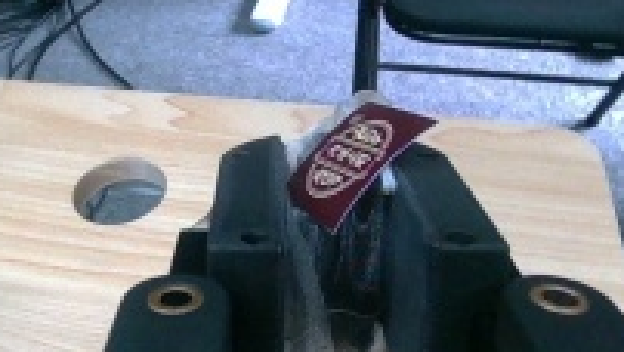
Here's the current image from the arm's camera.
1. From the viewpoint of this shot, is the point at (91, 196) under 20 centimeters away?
No
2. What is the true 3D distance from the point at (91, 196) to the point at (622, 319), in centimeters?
33.3 centimeters
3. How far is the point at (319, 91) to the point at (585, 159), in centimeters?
104.1 centimeters
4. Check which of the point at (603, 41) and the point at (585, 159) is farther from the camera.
The point at (603, 41)
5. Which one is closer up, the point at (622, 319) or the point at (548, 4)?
The point at (622, 319)
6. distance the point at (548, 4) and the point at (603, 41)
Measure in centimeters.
7.4 centimeters
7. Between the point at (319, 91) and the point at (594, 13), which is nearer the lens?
The point at (594, 13)
